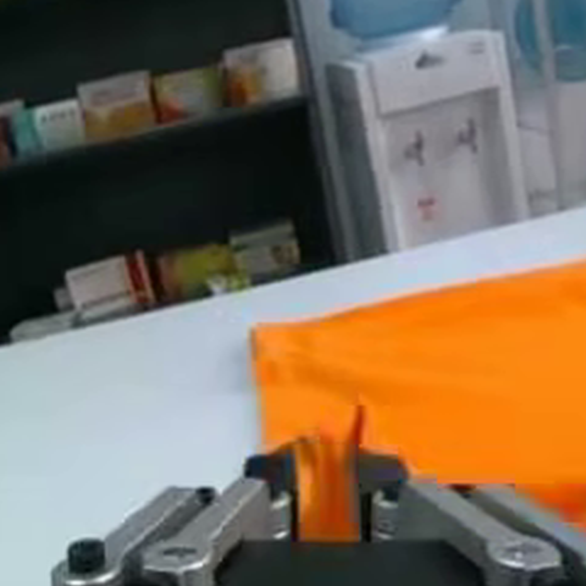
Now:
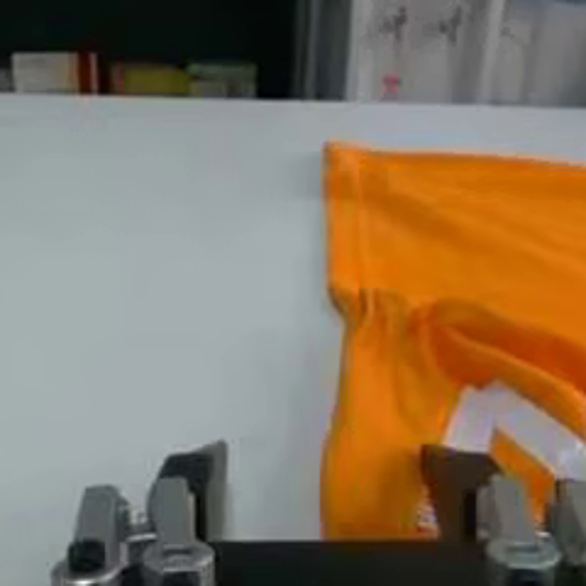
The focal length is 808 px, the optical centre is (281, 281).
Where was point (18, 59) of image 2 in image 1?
[71, 276]
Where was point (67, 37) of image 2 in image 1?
[111, 244]
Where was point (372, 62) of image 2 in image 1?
[402, 189]
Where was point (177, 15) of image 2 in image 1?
[208, 196]
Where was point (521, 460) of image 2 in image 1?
out of view
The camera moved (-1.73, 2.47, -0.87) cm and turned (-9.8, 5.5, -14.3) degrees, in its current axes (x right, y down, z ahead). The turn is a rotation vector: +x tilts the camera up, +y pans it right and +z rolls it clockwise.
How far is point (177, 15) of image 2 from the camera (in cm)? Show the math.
In image 1: (208, 196)
Lens distortion: small
With the camera's turn undone = (208, 196) rotated by (9.8, -5.5, 14.3) degrees = (168, 25)
Parallax in y = 25 - 15 = 10 px
Pixels from centre = 25 - 281 = -256 px
Depth = (focal length * move down - pixels from centre * move ahead) / parallax = (808 * 2.47 - (-256) * (-0.87)) / 10 = (1995.76 - 222.72) / 10 = 1773.04 / 10 = 177.3 cm
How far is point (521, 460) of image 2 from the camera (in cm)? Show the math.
In image 1: out of view, so can't triangulate
Estimated depth ≈ 24.0 cm
